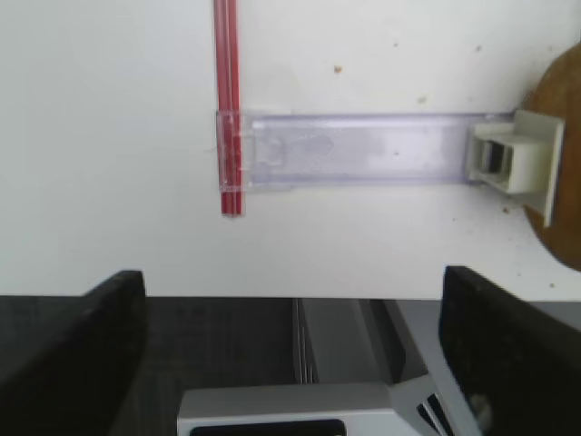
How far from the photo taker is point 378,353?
0.597m

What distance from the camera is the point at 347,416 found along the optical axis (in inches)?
9.41

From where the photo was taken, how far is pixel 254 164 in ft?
0.732

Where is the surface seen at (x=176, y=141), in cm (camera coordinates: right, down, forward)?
(-5.7, -2.8, 22.0)

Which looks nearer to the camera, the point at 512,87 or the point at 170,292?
the point at 512,87

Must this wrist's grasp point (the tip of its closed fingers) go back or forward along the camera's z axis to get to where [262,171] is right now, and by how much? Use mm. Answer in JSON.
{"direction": "forward", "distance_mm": 103}

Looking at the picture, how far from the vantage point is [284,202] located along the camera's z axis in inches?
9.03

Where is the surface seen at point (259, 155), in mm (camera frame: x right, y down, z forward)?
(-16, -21, 222)

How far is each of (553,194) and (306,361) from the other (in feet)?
2.089

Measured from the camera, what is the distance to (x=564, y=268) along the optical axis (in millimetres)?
241

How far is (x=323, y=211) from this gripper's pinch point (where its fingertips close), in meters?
0.113

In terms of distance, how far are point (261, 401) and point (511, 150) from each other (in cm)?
17.9

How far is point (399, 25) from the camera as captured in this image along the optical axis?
204mm

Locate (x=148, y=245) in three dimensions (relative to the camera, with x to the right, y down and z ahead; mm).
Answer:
(-76, 26, 236)

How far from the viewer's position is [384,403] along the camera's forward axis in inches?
9.50

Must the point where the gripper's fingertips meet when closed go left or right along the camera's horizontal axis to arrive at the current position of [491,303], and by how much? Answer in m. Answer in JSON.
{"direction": "right", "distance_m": 0.041}

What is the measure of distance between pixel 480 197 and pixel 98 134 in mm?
194

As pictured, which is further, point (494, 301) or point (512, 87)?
point (512, 87)

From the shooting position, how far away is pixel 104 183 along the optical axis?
0.743 ft

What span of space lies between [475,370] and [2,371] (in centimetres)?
9.3

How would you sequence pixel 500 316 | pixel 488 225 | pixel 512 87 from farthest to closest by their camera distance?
pixel 488 225, pixel 512 87, pixel 500 316

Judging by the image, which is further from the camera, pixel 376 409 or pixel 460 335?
pixel 376 409

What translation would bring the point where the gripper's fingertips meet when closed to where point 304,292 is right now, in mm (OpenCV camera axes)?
(6, 25, 124)

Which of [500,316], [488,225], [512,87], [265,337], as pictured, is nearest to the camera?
[500,316]

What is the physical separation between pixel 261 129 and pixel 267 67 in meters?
0.029

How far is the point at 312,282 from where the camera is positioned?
0.797 ft
